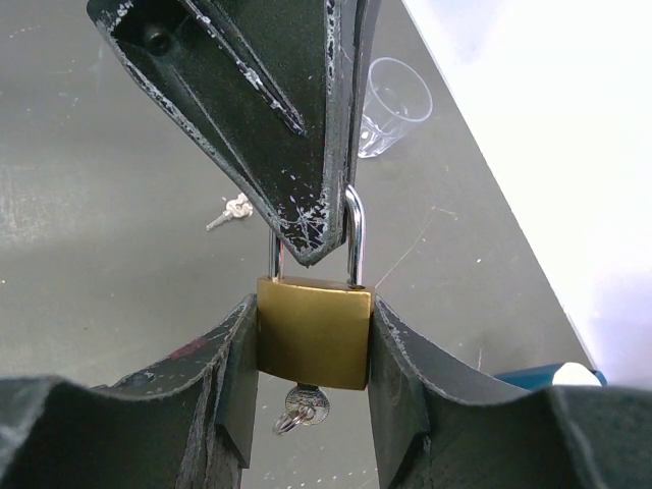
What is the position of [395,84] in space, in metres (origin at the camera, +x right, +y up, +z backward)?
(0.081, 0.190, -0.461)

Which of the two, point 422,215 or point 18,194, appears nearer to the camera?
point 18,194

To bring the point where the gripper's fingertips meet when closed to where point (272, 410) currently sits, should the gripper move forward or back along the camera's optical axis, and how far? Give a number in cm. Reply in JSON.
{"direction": "forward", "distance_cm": 19.2}

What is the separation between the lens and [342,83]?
9.8 cm

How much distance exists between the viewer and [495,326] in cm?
49.4

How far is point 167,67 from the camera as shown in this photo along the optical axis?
10.6cm

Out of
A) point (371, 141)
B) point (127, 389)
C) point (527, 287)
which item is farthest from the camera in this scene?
point (527, 287)

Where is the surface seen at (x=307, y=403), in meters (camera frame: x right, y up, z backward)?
(-0.006, -0.049, -0.126)

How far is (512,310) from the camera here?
20.43 inches

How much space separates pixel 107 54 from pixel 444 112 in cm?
45.2

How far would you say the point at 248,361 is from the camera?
9.9cm

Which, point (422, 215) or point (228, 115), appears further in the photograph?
point (422, 215)

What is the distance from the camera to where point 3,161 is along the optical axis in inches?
12.39

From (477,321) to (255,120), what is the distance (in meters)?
0.447

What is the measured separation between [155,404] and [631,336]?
26.21 inches

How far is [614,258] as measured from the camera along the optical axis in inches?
20.89

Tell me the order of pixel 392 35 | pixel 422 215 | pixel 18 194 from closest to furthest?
1. pixel 18 194
2. pixel 422 215
3. pixel 392 35

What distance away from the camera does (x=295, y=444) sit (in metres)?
0.339

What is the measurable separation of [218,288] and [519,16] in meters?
0.552

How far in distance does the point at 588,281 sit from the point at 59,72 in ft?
2.240

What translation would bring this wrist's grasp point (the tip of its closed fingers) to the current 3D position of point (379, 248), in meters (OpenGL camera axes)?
(0.065, 0.020, -0.306)

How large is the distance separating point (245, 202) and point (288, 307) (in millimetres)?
290

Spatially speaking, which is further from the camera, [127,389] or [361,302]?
[361,302]

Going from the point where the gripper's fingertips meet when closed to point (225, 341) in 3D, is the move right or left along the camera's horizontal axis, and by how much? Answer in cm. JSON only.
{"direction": "left", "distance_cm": 2.1}

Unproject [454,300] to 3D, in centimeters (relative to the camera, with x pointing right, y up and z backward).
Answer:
(15.5, -6.3, -47.9)

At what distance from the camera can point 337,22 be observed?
0.302 ft

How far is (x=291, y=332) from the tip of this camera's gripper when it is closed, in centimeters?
2.8
